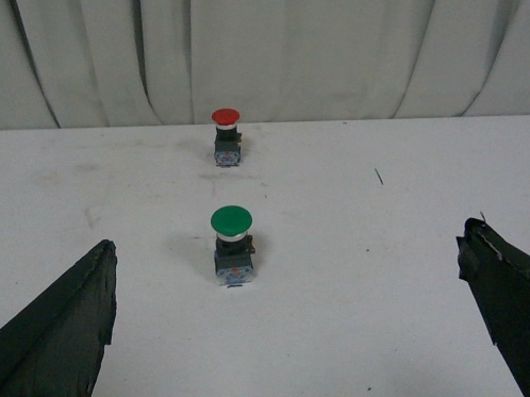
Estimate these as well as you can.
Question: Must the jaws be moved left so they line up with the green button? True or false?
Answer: True.

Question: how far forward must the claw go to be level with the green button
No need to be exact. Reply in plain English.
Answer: The approach-axis offset between the TCP and the green button is 0.23 m.

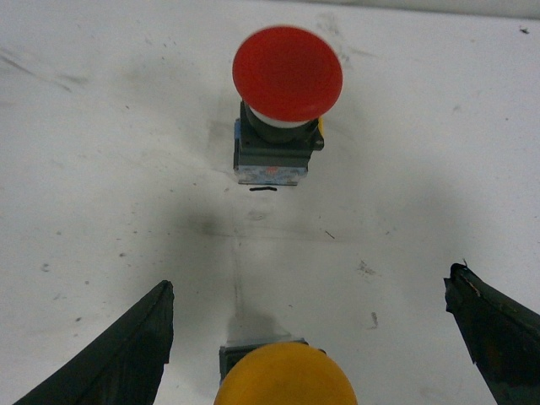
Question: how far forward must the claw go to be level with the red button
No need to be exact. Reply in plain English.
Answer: The approach-axis offset between the TCP and the red button is 0.05 m.

